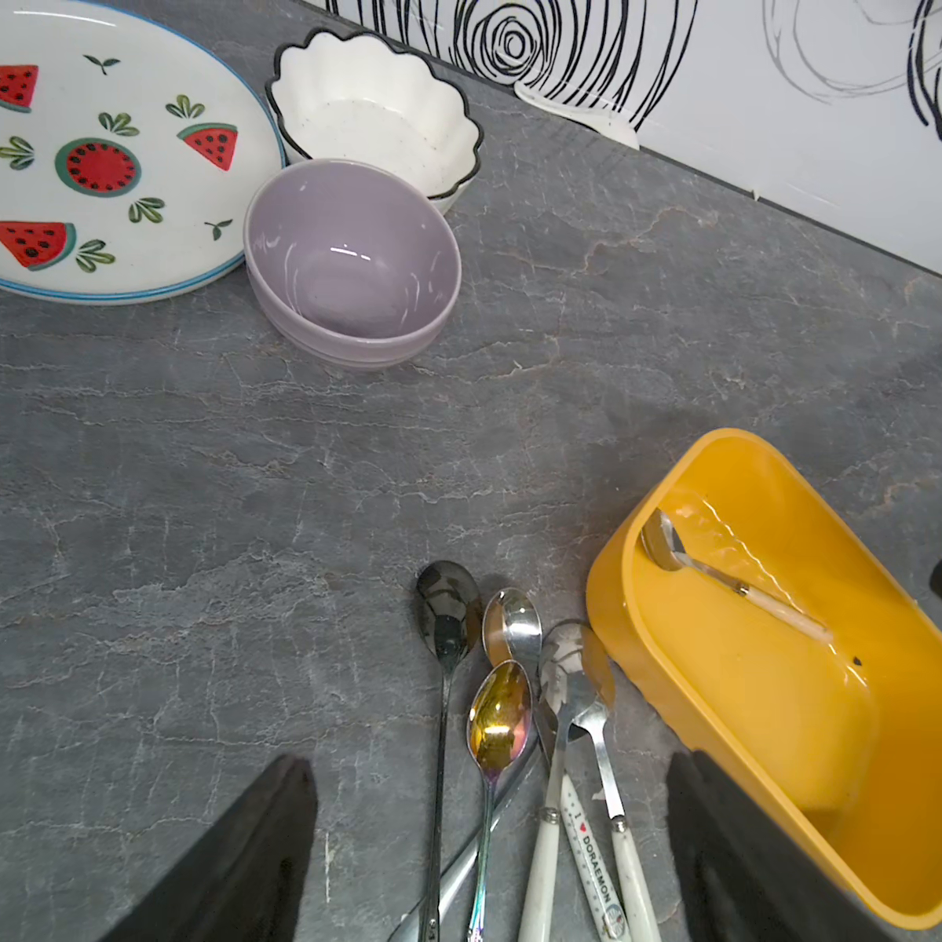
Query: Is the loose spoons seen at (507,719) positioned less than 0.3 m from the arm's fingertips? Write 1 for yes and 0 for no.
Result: 1
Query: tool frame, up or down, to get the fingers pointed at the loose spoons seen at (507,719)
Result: down
